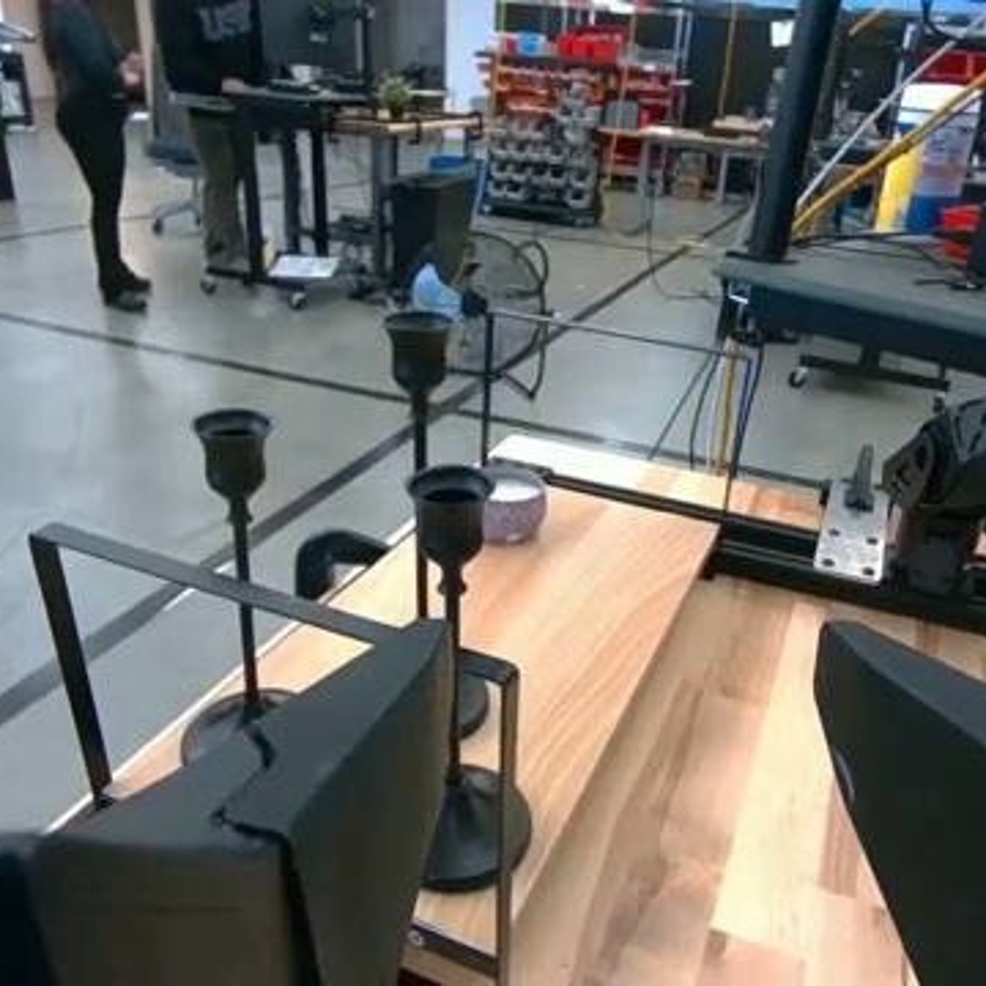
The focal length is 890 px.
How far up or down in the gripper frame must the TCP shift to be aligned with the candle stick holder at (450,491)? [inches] You'd move 2.9 in down.
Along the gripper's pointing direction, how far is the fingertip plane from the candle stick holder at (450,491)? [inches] 10.7 in more.
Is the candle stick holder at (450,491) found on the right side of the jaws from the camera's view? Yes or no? No.
